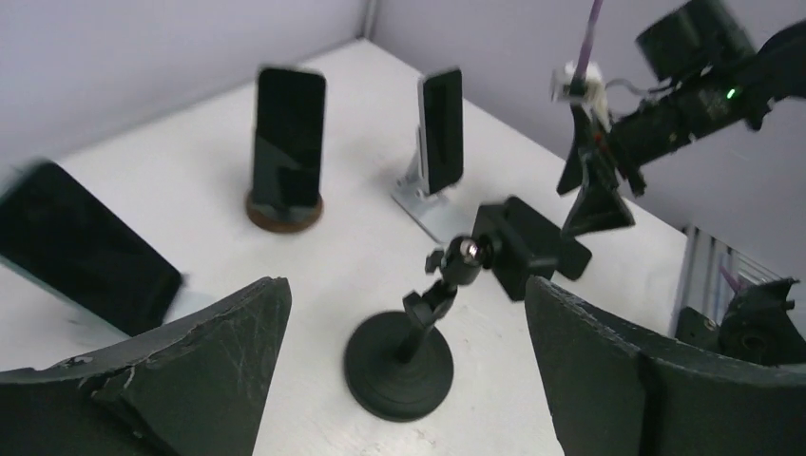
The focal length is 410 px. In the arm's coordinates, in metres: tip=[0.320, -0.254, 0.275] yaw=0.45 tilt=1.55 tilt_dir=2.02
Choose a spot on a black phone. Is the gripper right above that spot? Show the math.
Black phone: pixel (74, 247)
Going straight down, the gripper lands at: (322, 440)
Offset right in the image ~ -0.192 m
Offset up in the image ~ 0.081 m
Image right, in the arm's axes = (cos(yaw), sin(yaw)) = (cos(0.45), sin(0.45)) = (0.900, 0.435)
Image up, in the arm's axes = (-sin(yaw), cos(yaw)) = (-0.435, 0.900)
Move = offset right * image right + offset up * image up = -0.192 * (0.900, 0.435) + 0.081 * (-0.435, 0.900) = (-0.208, -0.011) m
Goal = tip + move = (0.320, -0.254) + (-0.208, -0.011) = (0.112, -0.265) m
Length of the move = sqrt((-0.208)**2 + (-0.011)**2) = 0.208 m
Lined up (within 0.02 m)? 0.208 >= 0.02, so no
